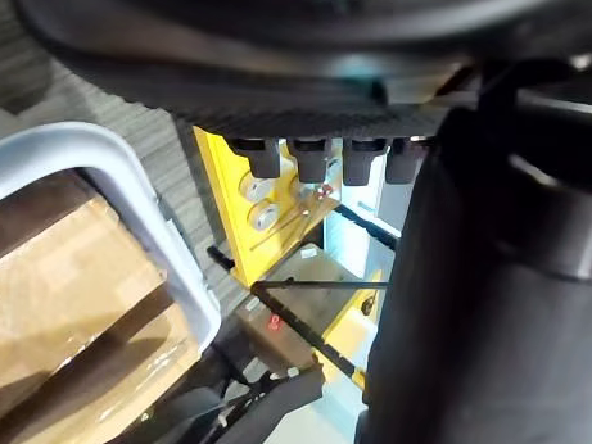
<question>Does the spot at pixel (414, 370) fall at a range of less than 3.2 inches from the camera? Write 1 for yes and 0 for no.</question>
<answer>1</answer>
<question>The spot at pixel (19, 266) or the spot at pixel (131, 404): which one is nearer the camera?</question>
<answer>The spot at pixel (19, 266)</answer>
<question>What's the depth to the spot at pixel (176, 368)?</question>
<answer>Approximately 19.5 inches</answer>
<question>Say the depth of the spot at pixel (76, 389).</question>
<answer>Approximately 15.2 inches</answer>
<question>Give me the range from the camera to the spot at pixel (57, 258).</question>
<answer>Approximately 11.6 inches</answer>
